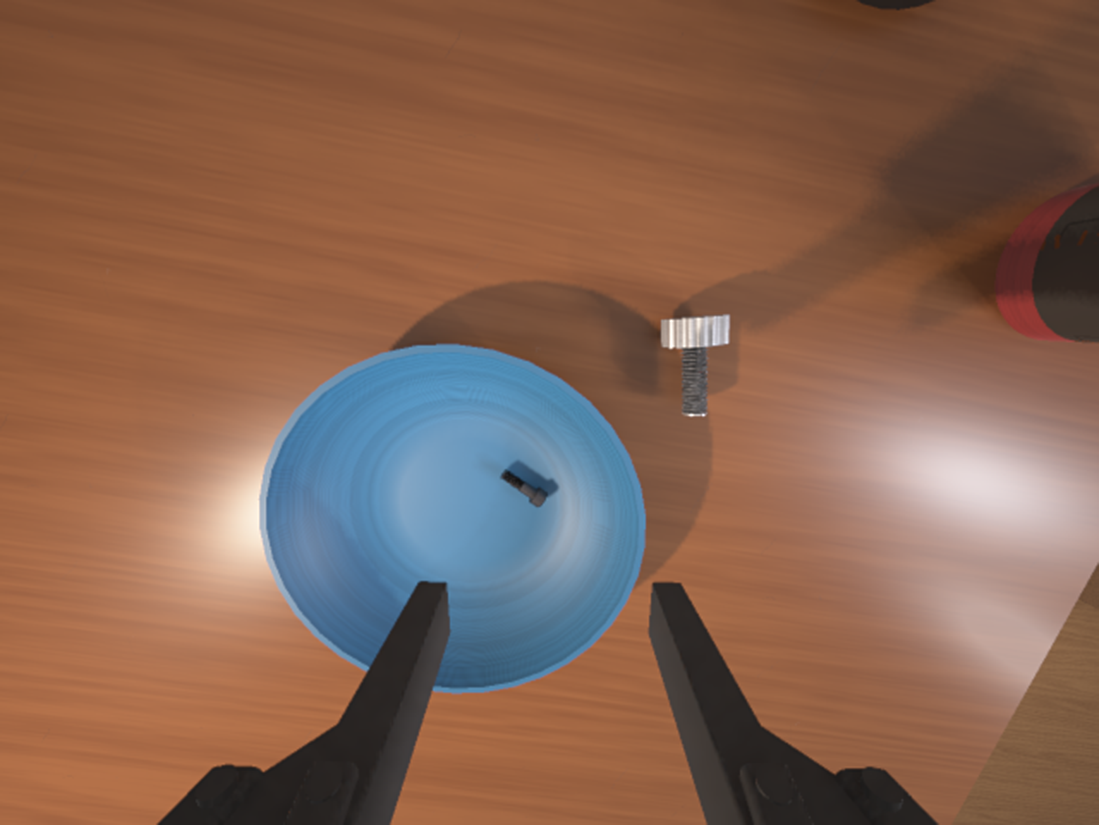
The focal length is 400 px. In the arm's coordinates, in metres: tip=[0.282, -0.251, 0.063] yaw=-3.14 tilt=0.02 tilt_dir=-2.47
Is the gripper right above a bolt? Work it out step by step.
Bolt: at (526, 488)
Going straight down, the gripper lands at: (546, 464)
Offset right in the image ≈ -0.010 m
Offset up in the image ≈ -0.010 m
Image right, in the arm's axes = (cos(yaw), sin(yaw)) = (cos(-3.14), sin(-3.14)) = (-1.000, -0.002)
Image up, in the arm's axes = (-sin(yaw), cos(yaw)) = (0.002, -1.000)
Move = offset right × image right + offset up × image up = -0.010 × (-1.000, -0.002) + (-0.010) × (0.002, -1.000) = (0.010, 0.010) m
Target = tip + move = (0.282, -0.251) + (0.010, 0.010) = (0.292, -0.241) m
Length of the move = √(0.010² + 0.010²) = 0.014 m
Lined up (within 0.02 m)? 0.014 < 0.02, so yes
